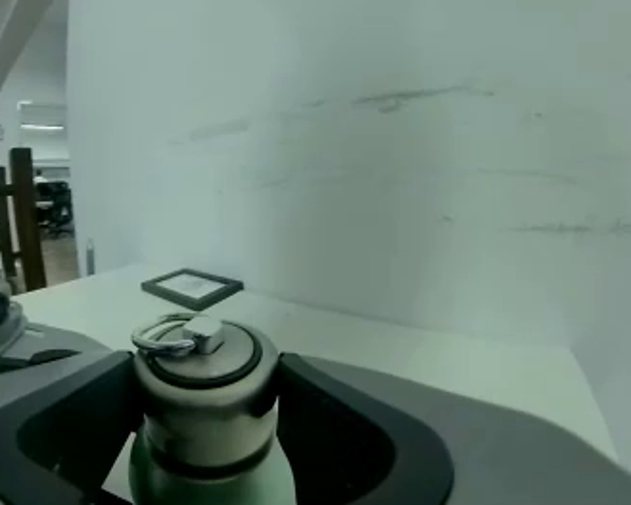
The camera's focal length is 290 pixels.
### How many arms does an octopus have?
An octopus has eight arms.

### Give the 3D distance separating the metal lid at [200, 381] and point [327, 321].
around 34.3 cm

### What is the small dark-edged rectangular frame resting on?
The white surface by the wall

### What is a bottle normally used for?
Holding liquids

### Need to know how much deeper point [327, 321] is than the metal lid at [200, 381].
around 33.4 cm

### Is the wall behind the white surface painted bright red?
No, it's pale.

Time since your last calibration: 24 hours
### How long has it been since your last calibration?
It has been 24 hours since your last calibration.

### For this image, determine the depth of point [192, 98].
around 45.5 cm

